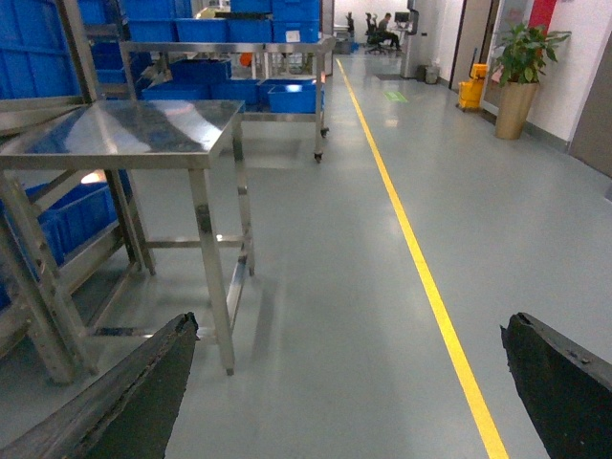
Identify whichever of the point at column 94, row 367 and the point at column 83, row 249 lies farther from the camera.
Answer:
point at column 83, row 249
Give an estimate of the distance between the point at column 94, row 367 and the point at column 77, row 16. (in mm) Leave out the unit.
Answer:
1185
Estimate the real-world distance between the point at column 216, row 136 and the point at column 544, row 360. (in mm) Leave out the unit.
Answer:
1022
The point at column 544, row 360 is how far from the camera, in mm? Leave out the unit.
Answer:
85
